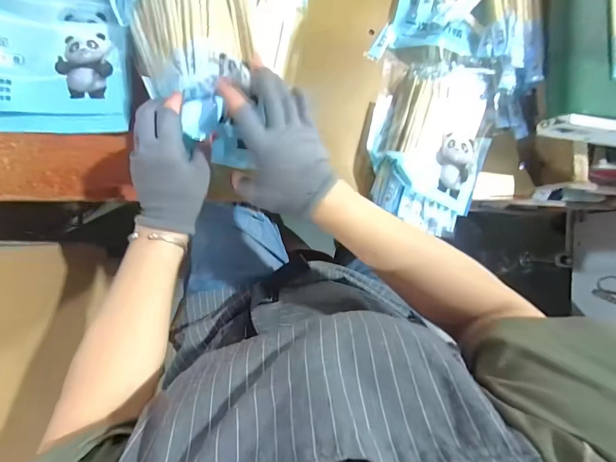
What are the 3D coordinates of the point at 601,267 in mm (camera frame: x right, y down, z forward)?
(883, 109, 983)

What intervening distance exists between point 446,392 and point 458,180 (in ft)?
1.117

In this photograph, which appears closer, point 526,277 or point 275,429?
point 275,429

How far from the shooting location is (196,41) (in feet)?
1.230

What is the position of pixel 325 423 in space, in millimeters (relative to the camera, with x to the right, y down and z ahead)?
(9, 105, 178)

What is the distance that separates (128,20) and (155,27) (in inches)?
2.16

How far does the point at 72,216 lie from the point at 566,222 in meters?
1.428

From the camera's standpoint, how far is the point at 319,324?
26.3 centimetres

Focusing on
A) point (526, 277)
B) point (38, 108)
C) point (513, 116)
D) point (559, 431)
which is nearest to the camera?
point (559, 431)

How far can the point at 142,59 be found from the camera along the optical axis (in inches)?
16.16

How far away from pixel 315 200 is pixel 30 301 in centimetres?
38.8

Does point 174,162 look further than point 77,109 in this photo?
No

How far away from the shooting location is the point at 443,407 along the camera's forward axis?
19.4 cm

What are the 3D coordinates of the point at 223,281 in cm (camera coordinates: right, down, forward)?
(-12.2, 7.2, 47.1)

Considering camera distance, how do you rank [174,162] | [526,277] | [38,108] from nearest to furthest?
[174,162]
[38,108]
[526,277]

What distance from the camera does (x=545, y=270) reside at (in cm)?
103.9

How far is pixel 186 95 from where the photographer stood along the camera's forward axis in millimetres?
368

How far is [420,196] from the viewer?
1.496ft

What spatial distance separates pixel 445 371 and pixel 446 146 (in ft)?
1.115

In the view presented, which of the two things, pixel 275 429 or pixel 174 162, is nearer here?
pixel 275 429

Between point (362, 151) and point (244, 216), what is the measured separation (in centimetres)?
20.2

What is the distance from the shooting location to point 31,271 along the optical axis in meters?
0.415

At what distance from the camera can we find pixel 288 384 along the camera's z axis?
8.17 inches
